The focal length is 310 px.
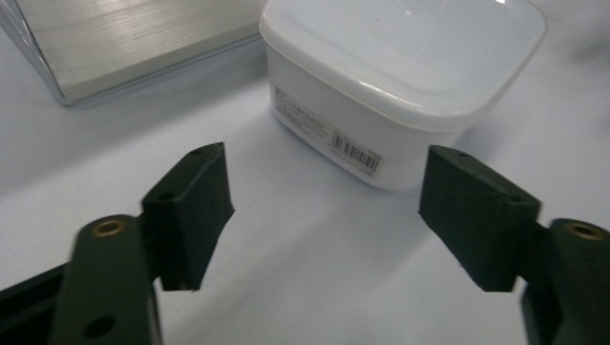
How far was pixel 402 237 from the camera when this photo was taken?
152 millimetres

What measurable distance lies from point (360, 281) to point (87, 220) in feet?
0.425

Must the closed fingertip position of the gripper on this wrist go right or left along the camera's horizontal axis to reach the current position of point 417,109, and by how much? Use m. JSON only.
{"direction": "right", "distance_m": 0.033}

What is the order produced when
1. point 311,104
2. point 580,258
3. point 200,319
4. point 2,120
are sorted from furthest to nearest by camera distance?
point 2,120, point 311,104, point 200,319, point 580,258

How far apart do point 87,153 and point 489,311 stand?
213 millimetres

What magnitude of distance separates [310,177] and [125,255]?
4.52 inches

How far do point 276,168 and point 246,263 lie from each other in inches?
2.13

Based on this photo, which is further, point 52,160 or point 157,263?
point 52,160

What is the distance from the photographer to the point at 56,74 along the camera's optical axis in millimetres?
181

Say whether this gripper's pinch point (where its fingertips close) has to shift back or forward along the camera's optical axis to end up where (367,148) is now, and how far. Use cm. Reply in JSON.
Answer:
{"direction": "forward", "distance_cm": 3.6}

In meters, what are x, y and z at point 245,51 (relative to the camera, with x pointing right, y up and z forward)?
(-0.044, 0.090, 0.230)

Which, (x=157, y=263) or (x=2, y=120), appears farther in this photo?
(x=2, y=120)

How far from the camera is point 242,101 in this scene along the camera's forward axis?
0.199 meters

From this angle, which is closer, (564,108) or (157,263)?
(157,263)

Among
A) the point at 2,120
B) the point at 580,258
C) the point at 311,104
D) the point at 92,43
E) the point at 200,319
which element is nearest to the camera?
the point at 580,258

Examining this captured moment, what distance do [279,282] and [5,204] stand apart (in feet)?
0.446

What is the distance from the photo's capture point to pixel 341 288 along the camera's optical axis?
0.445 feet

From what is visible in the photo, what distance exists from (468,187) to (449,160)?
0.011 meters

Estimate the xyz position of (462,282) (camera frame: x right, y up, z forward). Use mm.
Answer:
(71, -50, 141)

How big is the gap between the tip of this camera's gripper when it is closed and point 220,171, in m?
0.039

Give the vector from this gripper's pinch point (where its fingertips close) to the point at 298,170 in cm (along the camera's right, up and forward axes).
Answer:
(-1.4, 0.3, 6.0)

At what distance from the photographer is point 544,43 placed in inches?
10.46

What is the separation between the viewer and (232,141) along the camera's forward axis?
0.180m

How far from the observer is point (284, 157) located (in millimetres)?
176

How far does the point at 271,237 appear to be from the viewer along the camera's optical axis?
0.483 ft

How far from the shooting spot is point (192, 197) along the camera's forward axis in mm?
77

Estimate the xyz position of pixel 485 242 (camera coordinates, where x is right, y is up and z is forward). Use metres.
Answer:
(0.046, -0.018, 0.079)
